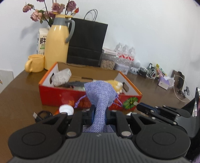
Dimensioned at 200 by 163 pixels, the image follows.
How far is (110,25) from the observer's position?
0.637 metres

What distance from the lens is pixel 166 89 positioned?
0.657m

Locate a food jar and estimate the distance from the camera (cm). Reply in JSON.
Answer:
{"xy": [108, 61], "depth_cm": 64.6}

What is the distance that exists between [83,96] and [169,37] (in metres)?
1.129

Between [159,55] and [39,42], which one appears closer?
[39,42]

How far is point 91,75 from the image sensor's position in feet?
1.550

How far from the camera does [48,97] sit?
23.2 cm

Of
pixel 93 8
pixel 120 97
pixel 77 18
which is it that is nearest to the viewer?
pixel 120 97

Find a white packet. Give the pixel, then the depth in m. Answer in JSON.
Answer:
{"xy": [62, 77], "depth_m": 0.329}

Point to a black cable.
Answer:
(42, 115)

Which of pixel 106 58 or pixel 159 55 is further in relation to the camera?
pixel 159 55

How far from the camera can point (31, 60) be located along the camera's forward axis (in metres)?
0.364

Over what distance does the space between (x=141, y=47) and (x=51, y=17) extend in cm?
78.8

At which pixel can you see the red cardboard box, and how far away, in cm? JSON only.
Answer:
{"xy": [60, 95], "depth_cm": 23.4}

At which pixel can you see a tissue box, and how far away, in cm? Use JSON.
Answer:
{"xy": [164, 82], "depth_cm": 66.0}

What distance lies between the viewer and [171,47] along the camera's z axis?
31.90 inches

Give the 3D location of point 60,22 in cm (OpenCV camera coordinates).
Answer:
(-19.9, -31.6, 37.6)

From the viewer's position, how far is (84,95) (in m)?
0.247

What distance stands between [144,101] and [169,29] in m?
0.954

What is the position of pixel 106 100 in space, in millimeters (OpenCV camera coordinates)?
(10, 23, 132)

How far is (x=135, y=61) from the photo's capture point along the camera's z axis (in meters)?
0.768

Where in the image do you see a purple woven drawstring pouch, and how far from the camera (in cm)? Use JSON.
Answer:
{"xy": [100, 92], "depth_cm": 14.4}

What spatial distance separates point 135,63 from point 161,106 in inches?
18.54
